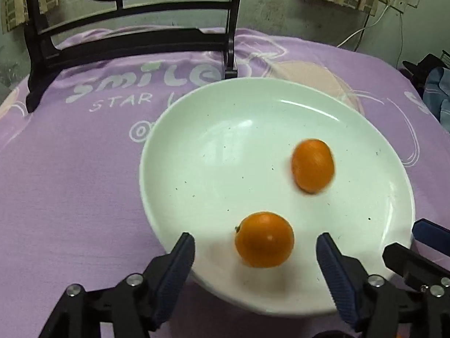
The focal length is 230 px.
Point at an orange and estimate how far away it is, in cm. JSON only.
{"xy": [263, 240], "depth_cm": 13.1}
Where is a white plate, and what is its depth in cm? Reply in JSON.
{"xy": [214, 160], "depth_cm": 20.7}
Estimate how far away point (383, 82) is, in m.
0.367
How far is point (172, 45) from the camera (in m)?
0.282
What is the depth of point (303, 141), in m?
0.193
